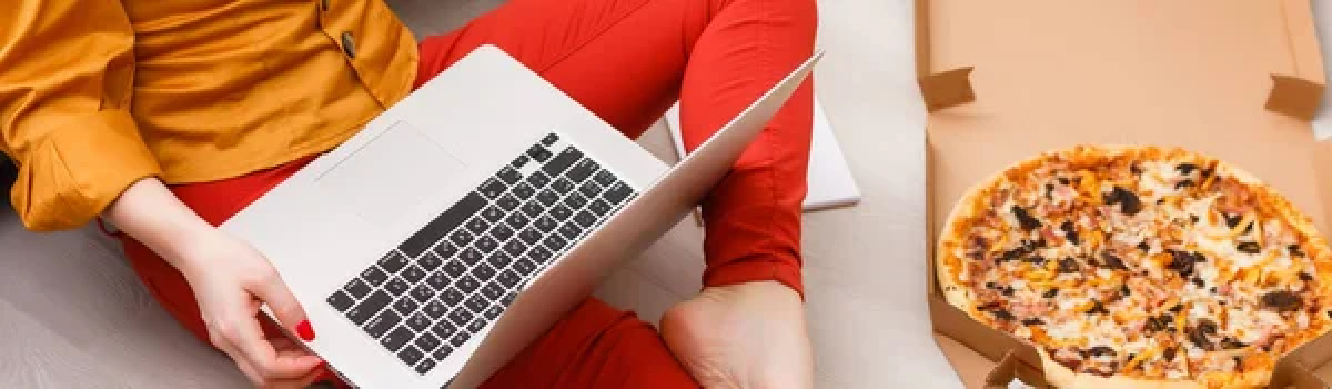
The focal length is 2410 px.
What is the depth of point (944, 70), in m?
2.804
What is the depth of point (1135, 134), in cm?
272.9
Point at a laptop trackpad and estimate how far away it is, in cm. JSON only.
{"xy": [391, 174], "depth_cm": 219.1}
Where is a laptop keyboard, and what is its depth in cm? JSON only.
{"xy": [480, 254], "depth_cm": 214.3}
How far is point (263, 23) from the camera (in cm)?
221.3
